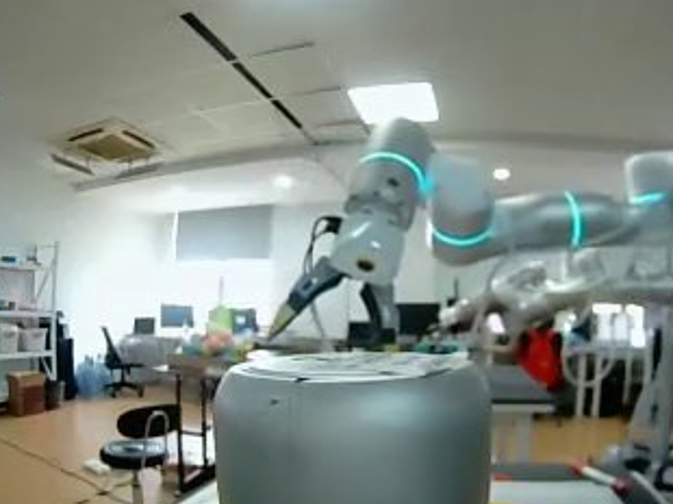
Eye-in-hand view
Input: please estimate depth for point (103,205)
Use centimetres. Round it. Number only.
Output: 524
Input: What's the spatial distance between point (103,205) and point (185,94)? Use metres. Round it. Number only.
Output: 2.75
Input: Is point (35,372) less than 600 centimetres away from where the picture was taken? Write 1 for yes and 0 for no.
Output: 1
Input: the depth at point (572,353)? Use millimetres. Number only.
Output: 4063
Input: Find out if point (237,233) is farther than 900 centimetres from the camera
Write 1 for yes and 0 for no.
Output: 0
